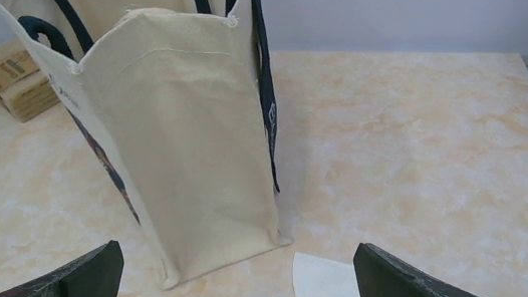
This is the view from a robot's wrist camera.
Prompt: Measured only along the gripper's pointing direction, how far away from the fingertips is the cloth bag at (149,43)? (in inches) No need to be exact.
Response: ~7in

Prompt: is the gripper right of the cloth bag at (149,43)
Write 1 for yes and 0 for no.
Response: 1

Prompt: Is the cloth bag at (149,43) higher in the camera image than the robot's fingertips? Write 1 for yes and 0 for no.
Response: 1

